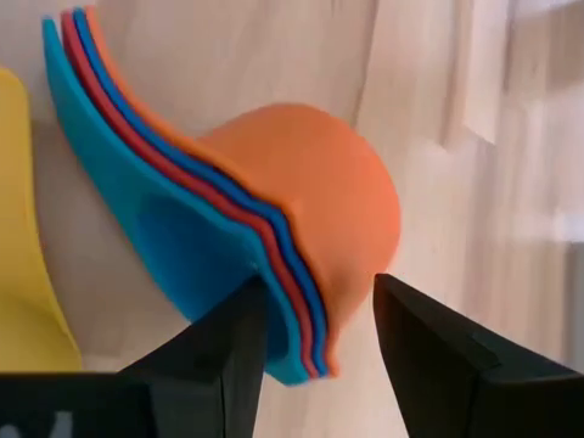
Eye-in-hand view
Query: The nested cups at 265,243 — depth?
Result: 10.0 centimetres
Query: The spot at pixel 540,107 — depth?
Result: 35.0 centimetres
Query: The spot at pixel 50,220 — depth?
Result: 14.0 centimetres
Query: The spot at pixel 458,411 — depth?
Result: 6.5 centimetres
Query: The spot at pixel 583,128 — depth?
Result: 39.4 centimetres
